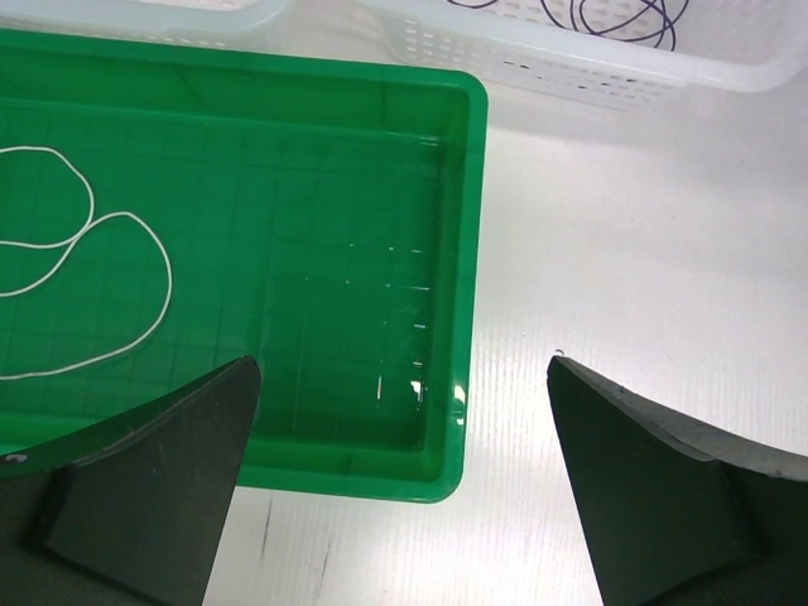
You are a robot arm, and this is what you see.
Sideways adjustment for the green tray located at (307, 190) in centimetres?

Left 6.8 centimeters.

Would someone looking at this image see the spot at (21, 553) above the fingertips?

No.

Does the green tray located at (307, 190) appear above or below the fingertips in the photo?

Above.

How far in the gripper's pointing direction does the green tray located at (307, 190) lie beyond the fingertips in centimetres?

20.1 centimeters.

